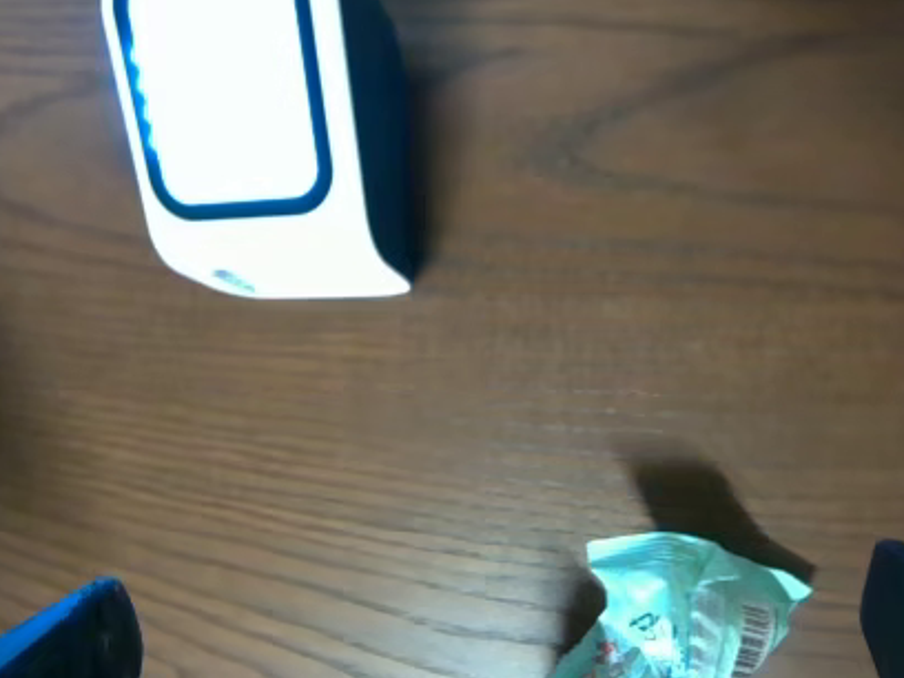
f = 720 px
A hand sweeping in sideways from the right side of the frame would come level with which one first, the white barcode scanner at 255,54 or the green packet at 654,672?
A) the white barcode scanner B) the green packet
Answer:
B
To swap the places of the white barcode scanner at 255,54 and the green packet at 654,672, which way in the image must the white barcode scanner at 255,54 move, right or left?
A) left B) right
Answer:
B
